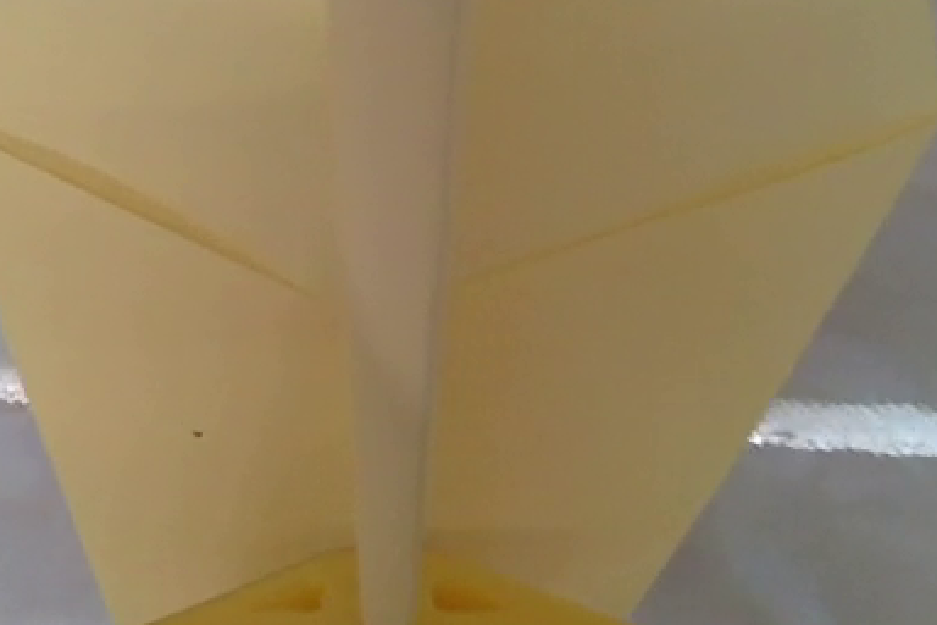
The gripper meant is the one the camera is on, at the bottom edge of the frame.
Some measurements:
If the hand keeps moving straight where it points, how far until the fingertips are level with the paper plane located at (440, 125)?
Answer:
around 3.8 cm
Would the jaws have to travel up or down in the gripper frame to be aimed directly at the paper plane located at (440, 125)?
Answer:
up
